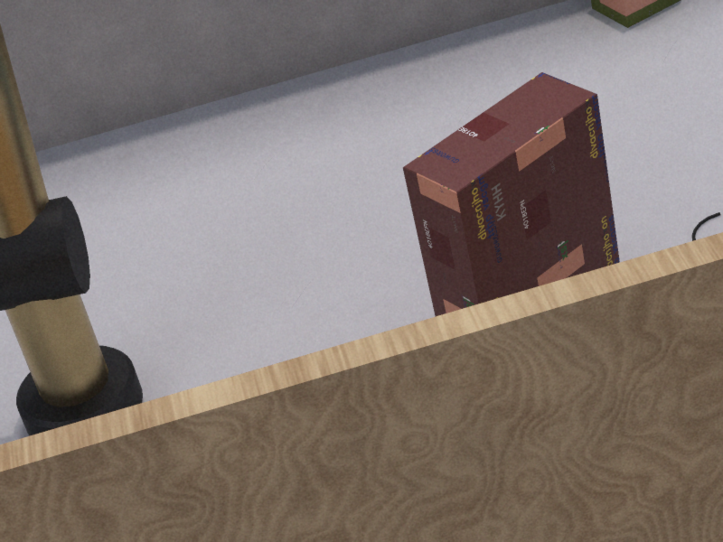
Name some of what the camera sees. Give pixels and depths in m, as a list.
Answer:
- box (514, 197): 1.432 m

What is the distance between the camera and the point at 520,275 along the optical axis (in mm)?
1474

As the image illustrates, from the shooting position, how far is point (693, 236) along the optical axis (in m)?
1.629

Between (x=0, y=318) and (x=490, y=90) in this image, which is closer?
(x=0, y=318)

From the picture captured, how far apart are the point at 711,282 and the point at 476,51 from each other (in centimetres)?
108.6

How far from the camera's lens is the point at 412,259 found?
5.537ft

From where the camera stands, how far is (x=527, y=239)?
1.463m

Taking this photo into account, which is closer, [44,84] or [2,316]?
[2,316]

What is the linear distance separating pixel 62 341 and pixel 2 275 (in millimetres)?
91

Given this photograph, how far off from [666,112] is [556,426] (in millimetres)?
917

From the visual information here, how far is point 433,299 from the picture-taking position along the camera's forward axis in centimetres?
150.6

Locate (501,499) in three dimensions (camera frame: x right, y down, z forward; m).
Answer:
(0.074, 0.121, 0.956)

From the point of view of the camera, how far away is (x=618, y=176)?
5.668 feet

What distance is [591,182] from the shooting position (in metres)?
1.492

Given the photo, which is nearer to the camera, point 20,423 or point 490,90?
point 20,423

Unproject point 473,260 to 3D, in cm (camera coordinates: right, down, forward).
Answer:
(8.9, -0.8, 142.7)

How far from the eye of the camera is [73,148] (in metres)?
1.959

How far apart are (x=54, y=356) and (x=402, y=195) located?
41.6 cm
